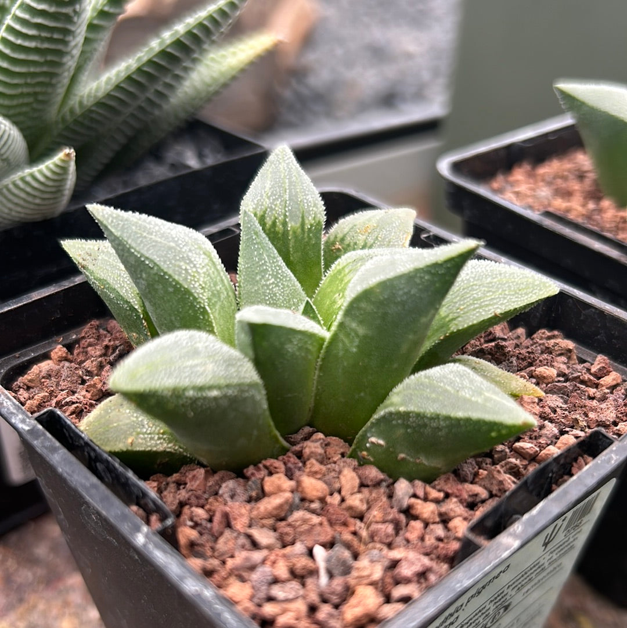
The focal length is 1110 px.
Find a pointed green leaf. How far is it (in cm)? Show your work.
Pixel: (380, 332)
Edges: (320, 430), (467, 240)
Span in pixels = sqrt((467 - 320)^2 + (430 - 240)^2) = 240 px
True span ≈ 3.1 cm
Depth = focal length * true span / span in pixels = 1110 * 3.1 / 240 = 14.3 cm
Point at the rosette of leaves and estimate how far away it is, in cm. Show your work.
Pixel: (303, 335)
Edges: (111, 309), (537, 392)
Span in pixels = sqrt((537 - 111)^2 + (392 - 309)^2) = 434 px
True span ≈ 5.7 cm
Depth = focal length * true span / span in pixels = 1110 * 5.7 / 434 = 14.6 cm
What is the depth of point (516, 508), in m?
0.14
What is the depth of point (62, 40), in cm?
18.8
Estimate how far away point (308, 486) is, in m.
0.14
